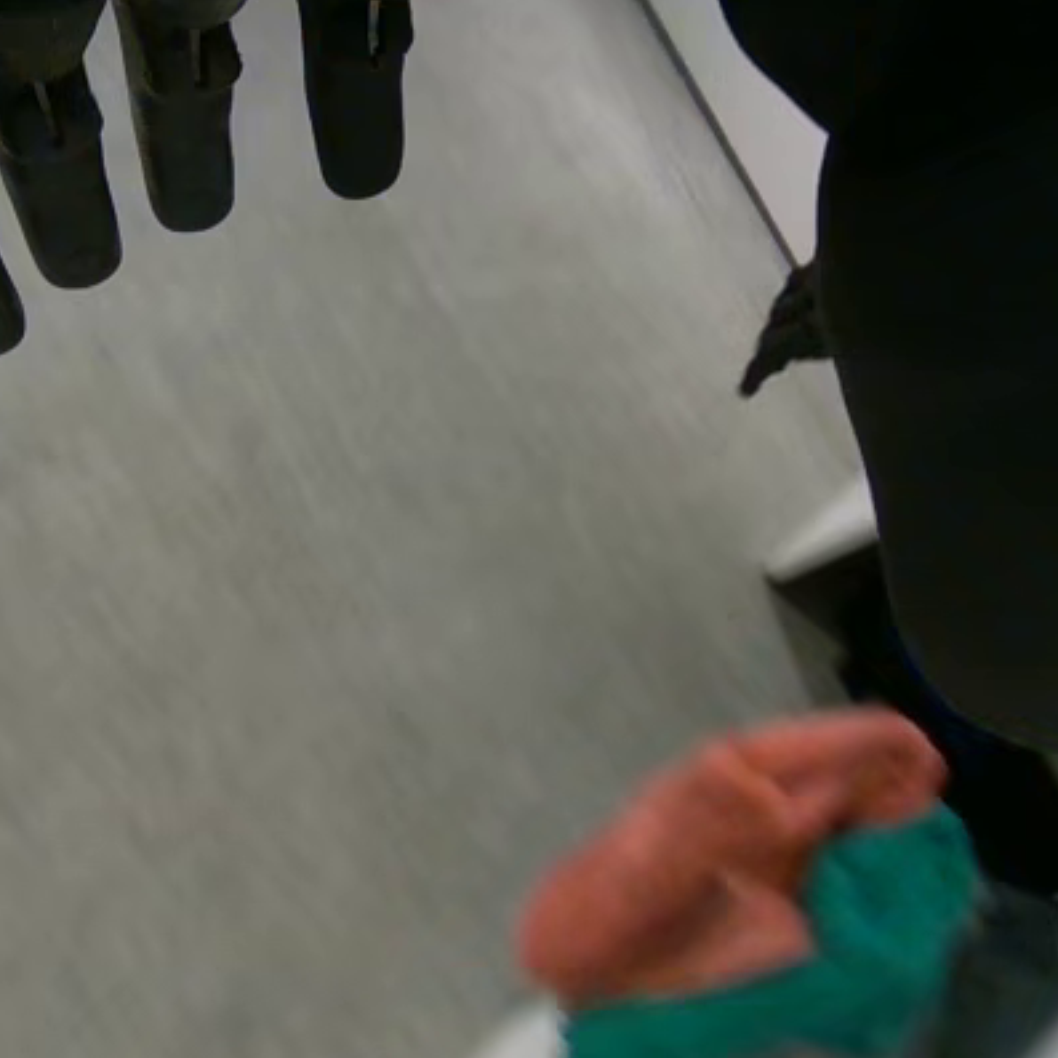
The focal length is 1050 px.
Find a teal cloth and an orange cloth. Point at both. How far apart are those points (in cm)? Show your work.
Teal cloth: at (894, 891), depth: about 50.1 cm
Orange cloth: at (672, 902), depth: about 51.1 cm
Gap across the image: about 10.5 cm
Depth gap = 51.1 - 50.1 = 1.0 cm
Distance = sqrt(gap across the image^2 + depth gap^2) = sqrt(10.5^2 + 1.0^2) = 10.5 cm
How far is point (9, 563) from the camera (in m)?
0.761
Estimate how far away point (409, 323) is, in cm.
125.9
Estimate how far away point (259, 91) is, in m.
1.234
